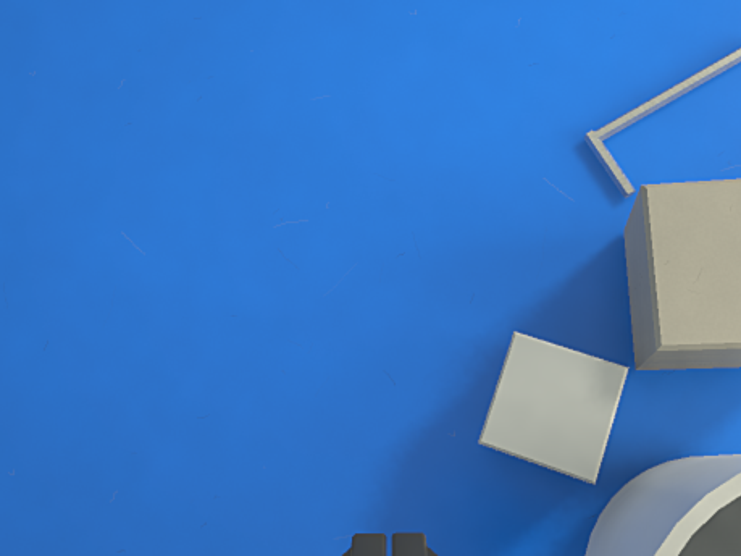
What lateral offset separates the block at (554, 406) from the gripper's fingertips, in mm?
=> Right: 47 mm
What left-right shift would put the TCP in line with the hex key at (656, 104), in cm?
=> Right: 9.3 cm
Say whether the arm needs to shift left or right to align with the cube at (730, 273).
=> Right
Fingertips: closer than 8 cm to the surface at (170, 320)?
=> No
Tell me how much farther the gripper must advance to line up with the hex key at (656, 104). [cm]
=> 11.4 cm
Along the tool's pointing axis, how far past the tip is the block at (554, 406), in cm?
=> 6.4 cm
